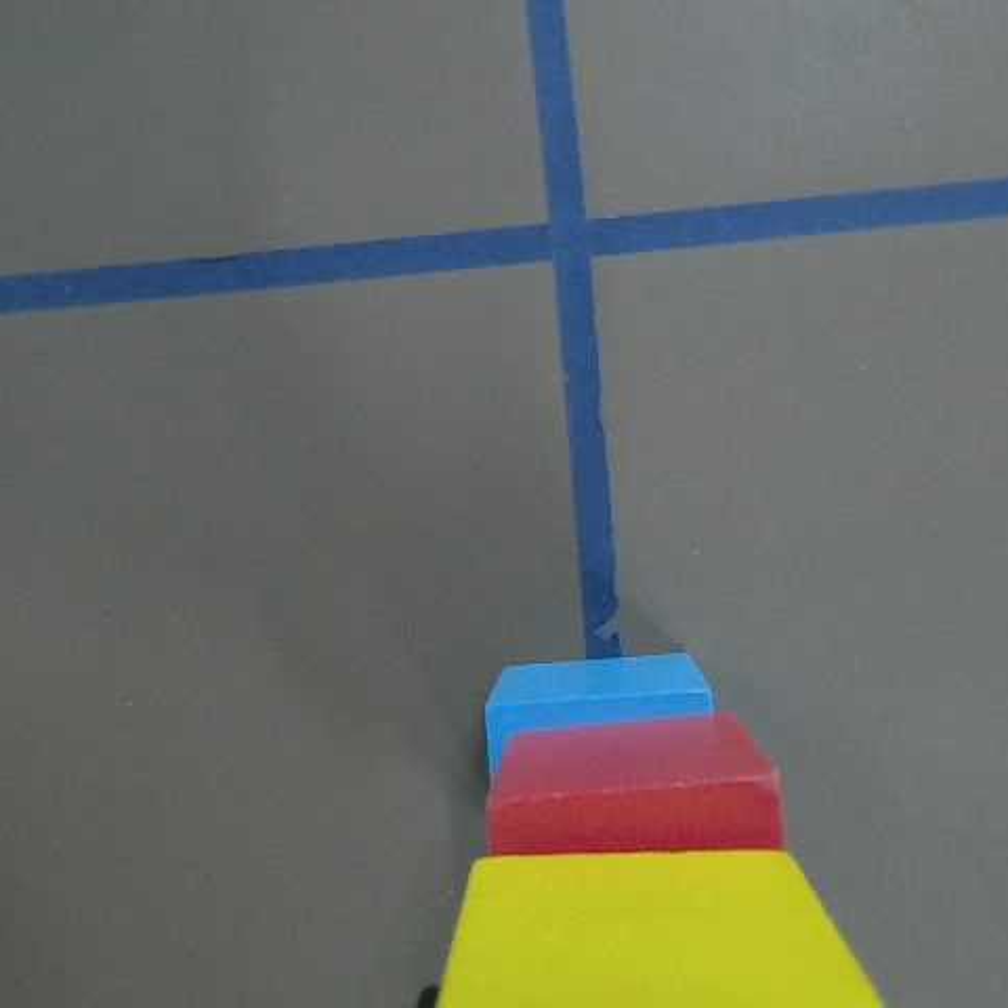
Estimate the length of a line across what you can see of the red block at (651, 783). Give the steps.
Physical span ≈ 5.0 cm
Edges: (491, 787), (779, 780)
Span in pixels = √((779 - 491)² + (787 - 780)²) = 288 px
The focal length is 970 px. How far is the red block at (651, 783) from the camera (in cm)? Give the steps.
Distance from the camera = focal length · physical span / span in pixels = 970 · 5.0 / 288 = 16.8 cm
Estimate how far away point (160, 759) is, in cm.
26.5
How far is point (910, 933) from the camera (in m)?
0.260
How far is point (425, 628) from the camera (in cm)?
26.3
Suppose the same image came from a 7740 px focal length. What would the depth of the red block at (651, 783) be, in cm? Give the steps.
Distance from the camera = focal length · physical span / span in pixels = 7740 · 5.0 / 288 = 134.4 cm
